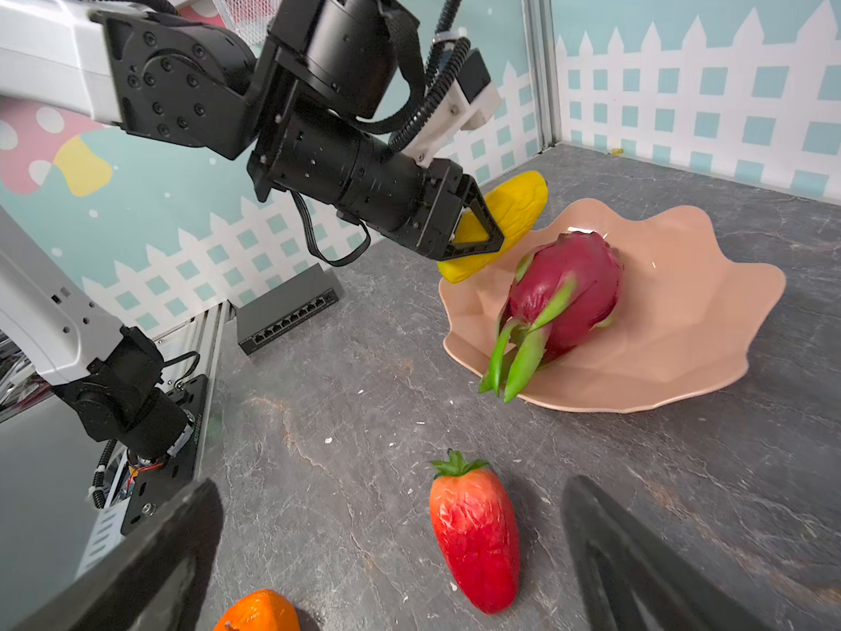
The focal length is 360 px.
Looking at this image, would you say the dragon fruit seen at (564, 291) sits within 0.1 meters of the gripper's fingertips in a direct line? no
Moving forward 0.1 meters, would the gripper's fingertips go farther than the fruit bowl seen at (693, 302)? no
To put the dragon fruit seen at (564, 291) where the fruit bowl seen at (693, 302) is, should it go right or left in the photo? right
